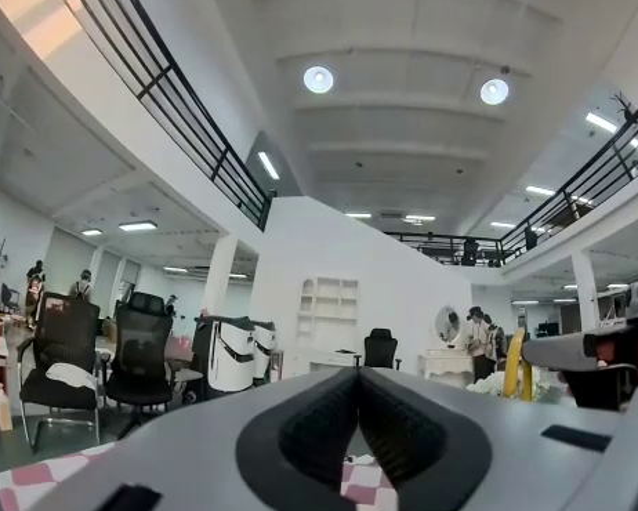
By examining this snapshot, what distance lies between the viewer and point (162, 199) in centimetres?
290.2

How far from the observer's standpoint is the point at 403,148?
5.19 metres

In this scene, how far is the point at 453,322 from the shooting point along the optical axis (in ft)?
9.36

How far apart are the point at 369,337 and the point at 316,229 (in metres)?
2.08

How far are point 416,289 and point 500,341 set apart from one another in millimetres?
1501

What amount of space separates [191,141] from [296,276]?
8.512 feet

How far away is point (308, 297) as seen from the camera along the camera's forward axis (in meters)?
3.38

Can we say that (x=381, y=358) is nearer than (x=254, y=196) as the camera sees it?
Yes

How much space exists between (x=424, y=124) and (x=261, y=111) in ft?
12.70

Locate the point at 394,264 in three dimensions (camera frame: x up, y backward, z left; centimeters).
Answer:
(-14.7, -335.1, -125.6)

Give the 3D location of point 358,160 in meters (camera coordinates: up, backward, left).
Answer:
(2.858, -5.926, -1.117)

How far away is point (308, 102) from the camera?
4.59 m

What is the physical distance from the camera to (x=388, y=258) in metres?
3.40

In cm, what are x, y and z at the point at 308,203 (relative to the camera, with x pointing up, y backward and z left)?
(102.3, -411.6, 21.5)

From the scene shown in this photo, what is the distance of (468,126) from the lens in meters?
4.03

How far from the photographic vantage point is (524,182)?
417.1 centimetres

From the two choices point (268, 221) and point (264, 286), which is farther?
point (268, 221)

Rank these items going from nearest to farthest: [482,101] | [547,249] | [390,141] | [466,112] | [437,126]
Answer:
1. [547,249]
2. [482,101]
3. [466,112]
4. [437,126]
5. [390,141]

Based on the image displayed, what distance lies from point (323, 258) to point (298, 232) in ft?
2.40

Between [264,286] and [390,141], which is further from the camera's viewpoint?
[390,141]

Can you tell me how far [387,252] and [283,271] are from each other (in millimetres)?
1825

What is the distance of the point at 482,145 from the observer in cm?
432.0

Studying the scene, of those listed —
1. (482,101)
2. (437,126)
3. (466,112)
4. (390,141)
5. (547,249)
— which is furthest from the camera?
(390,141)
